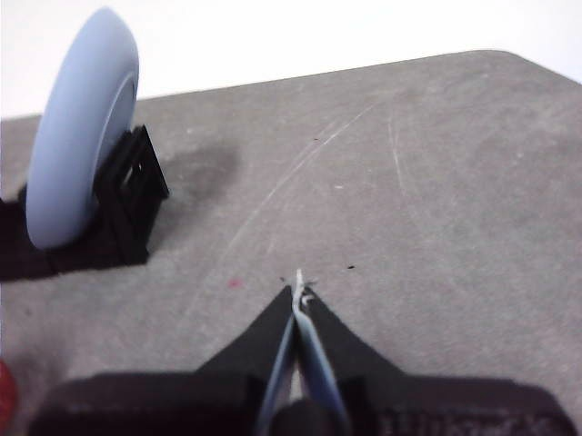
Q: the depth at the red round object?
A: It's roughly 0.239 metres from the lens.
